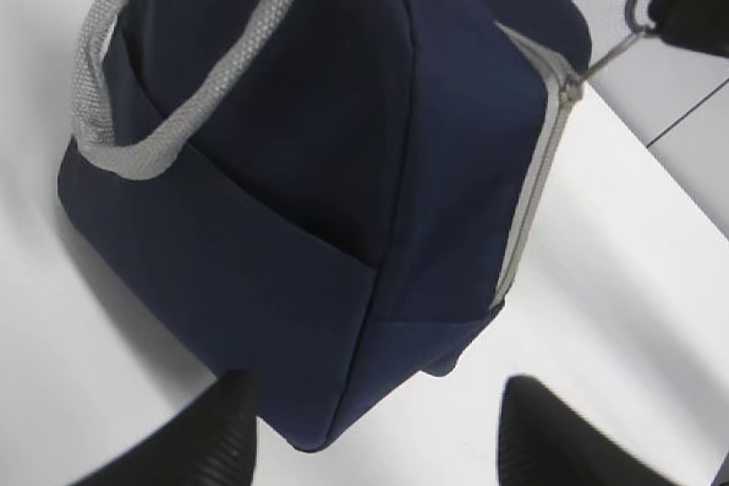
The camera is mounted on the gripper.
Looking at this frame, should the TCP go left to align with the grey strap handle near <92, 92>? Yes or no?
Yes.
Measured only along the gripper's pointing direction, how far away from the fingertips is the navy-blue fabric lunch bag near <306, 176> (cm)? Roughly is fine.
Estimated 11 cm.
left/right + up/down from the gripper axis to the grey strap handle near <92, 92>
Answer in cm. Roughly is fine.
The sideways and vertical offset from the gripper's axis to the grey strap handle near <92, 92> is 12 cm left and 5 cm up.
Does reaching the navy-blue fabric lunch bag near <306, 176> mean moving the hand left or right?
Left, that's it.
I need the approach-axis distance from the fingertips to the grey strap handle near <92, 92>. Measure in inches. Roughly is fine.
The grey strap handle near <92, 92> is 6 in ahead.
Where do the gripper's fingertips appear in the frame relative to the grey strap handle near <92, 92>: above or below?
The gripper's fingertips appear below the grey strap handle near <92, 92> in the frame.
